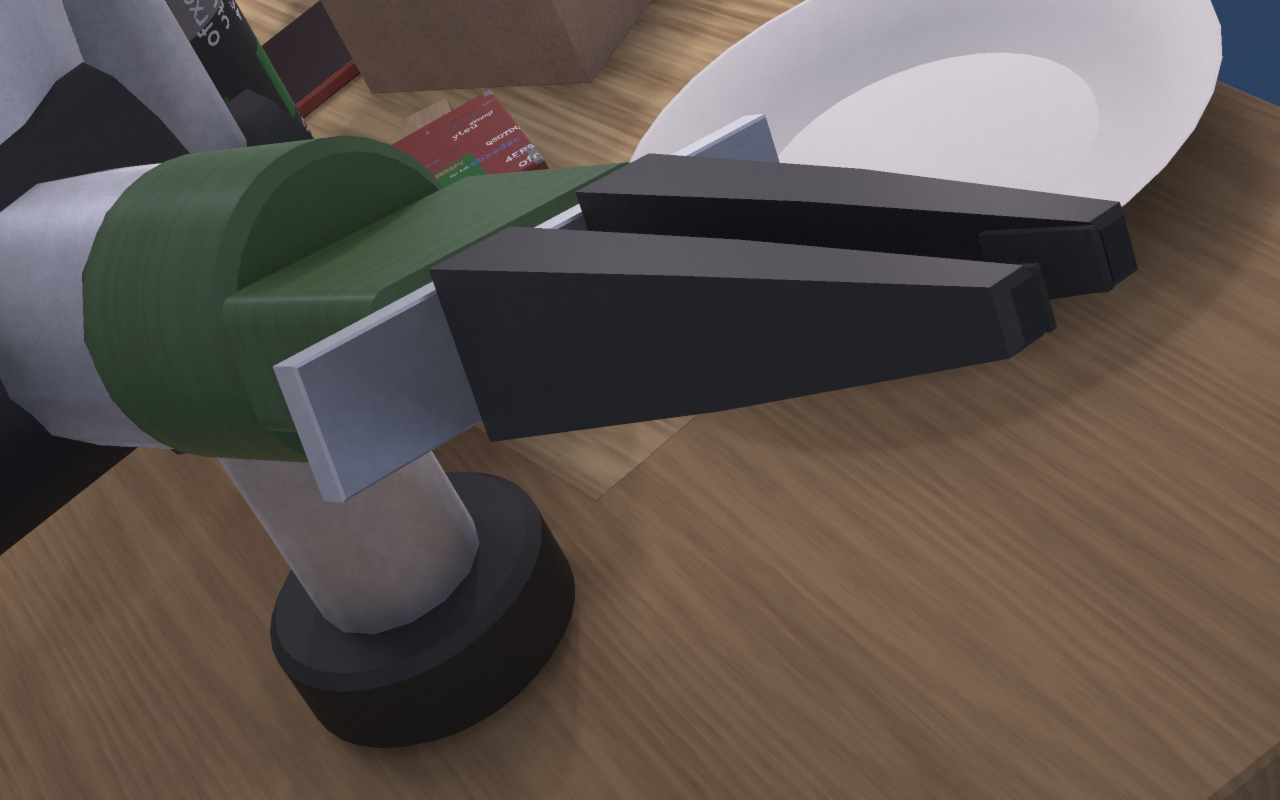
Depth reading at the point at (x=193, y=760) in centimeters? Reply in plain English. Roughly 80.0 cm.
Where along the depth axis is the point at (x=1191, y=111), counting from the camera in centimeters? Reply in plain English. Somewhere near 81.5 cm.
What's the range from the camera to the point at (x=385, y=711) in centimeters? Reply in plain English. Approximately 74.8 cm.
